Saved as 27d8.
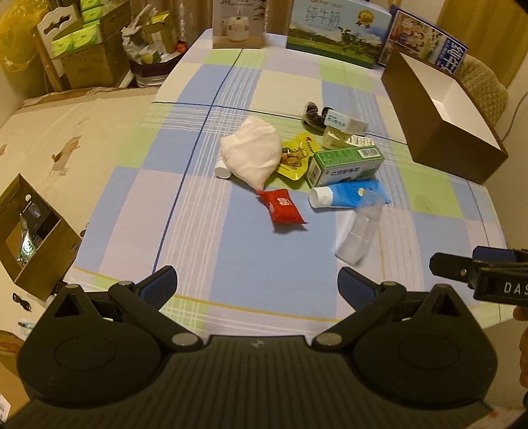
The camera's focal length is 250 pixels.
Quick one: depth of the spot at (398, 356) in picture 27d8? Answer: 0.047m
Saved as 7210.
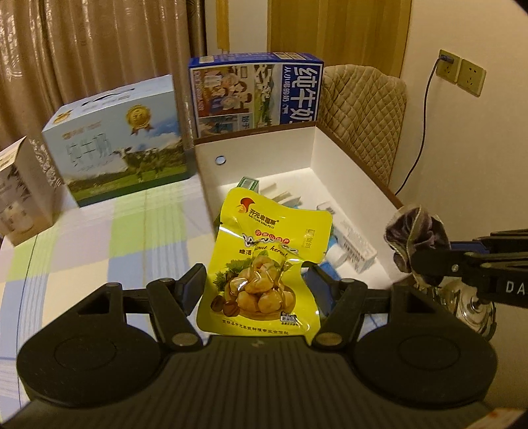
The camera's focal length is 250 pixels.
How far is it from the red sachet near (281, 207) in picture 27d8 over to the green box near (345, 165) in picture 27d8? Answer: 0.105m
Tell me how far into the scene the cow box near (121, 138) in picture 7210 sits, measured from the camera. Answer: 0.391m
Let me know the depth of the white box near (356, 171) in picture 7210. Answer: 0.379m
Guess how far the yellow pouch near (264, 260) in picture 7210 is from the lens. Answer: 0.150m
